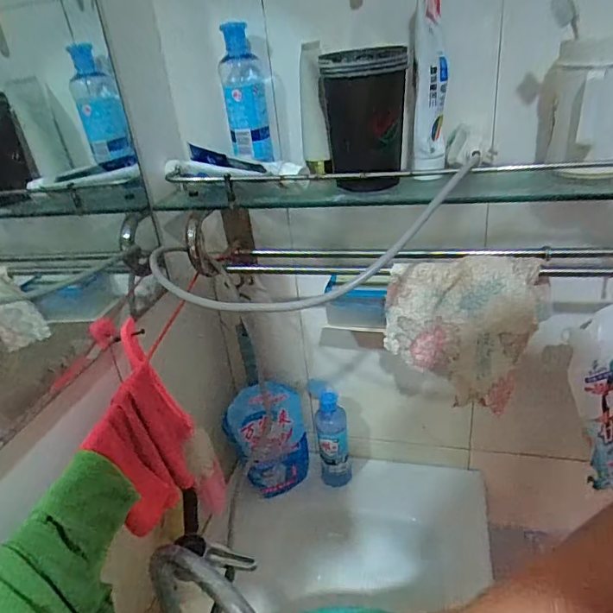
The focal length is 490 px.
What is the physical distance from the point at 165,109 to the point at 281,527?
0.608m

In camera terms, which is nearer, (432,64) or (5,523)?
(5,523)

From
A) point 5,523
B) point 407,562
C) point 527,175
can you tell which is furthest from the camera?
point 407,562

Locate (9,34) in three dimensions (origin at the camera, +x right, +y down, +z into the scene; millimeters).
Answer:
(-380, -347, 631)

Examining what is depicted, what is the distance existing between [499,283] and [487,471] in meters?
0.388

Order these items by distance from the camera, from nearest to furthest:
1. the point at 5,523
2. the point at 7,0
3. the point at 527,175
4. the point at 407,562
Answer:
the point at 5,523, the point at 527,175, the point at 7,0, the point at 407,562

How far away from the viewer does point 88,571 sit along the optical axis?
39.5cm

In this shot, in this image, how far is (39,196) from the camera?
61.1 cm

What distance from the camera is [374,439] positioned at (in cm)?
80.1

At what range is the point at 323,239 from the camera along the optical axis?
0.668m

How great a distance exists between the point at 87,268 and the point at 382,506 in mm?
563

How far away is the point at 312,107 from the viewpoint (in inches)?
20.46

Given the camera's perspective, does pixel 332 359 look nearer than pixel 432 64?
No

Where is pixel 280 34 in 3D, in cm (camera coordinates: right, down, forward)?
(-2.8, -28.7, 52.0)

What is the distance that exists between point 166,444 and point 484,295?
369 millimetres

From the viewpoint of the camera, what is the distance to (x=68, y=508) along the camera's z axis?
1.276 feet

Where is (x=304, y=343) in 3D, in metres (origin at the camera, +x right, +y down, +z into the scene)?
(-0.003, 0.055, 0.742)

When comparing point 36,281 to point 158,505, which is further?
point 36,281

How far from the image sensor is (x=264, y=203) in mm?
532

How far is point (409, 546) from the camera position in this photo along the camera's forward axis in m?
0.707

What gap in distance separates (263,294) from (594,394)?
448mm

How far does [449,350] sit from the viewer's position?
0.593 metres

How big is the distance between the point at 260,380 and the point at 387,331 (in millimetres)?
223
